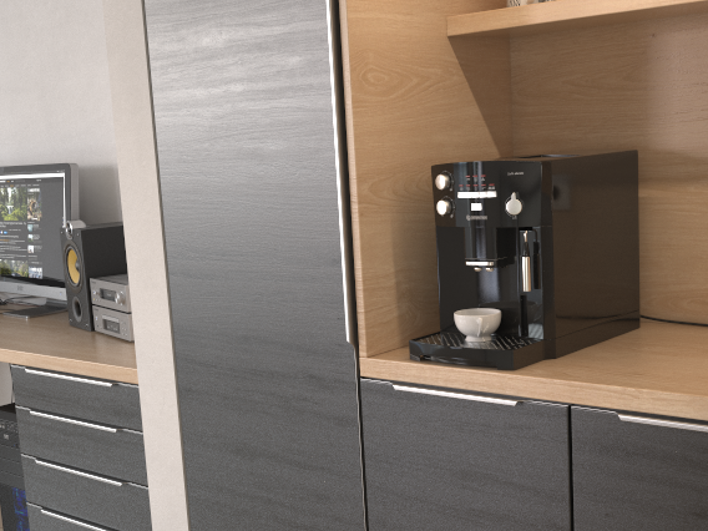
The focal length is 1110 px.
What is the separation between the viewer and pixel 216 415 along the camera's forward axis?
2669 millimetres

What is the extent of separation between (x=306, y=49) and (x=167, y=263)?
0.69 meters

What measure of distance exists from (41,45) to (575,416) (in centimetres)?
265

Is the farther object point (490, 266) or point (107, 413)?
point (107, 413)

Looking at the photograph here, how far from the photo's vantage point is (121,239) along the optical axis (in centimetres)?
352

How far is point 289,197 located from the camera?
95.0 inches

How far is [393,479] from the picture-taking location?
2326 millimetres

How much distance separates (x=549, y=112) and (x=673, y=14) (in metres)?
0.38

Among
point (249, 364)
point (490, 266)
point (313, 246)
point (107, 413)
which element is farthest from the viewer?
point (107, 413)

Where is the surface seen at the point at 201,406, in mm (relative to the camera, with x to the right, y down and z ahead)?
(-378, 349, 2701)

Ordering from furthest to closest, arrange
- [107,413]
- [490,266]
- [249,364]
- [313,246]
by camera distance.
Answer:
1. [107,413]
2. [249,364]
3. [313,246]
4. [490,266]

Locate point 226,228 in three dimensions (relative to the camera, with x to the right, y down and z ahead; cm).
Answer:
(-30, -8, 256)

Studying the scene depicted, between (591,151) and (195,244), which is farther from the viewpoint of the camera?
(195,244)

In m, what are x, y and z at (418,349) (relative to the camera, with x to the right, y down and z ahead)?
(0.13, 0.17, 2.26)

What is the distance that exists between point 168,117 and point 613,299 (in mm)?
1107

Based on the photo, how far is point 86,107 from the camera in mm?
3807

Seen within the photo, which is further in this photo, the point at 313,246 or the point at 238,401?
the point at 238,401

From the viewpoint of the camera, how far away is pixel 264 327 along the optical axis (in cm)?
252

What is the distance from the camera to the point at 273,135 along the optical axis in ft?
7.94

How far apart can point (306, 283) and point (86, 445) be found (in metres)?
1.02

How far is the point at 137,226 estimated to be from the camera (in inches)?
109

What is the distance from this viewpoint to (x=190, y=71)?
2567 millimetres

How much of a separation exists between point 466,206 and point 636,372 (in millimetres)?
469
